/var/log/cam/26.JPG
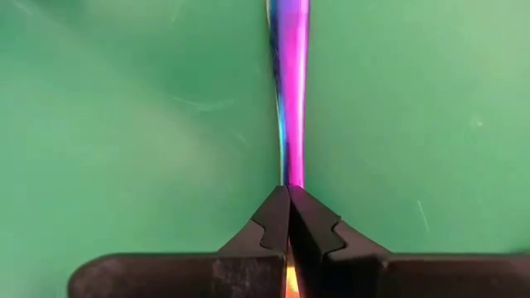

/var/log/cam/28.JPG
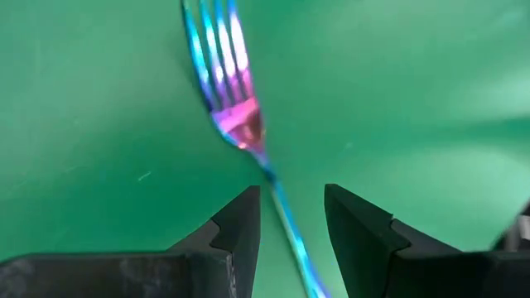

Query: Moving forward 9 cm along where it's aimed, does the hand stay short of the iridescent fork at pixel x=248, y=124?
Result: No
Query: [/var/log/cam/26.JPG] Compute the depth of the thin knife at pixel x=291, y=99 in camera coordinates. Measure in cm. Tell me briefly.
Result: Estimated at 11.2 cm.
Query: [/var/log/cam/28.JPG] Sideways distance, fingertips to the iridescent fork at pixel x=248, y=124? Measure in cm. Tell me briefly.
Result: Estimate: 2.0 cm to the left.
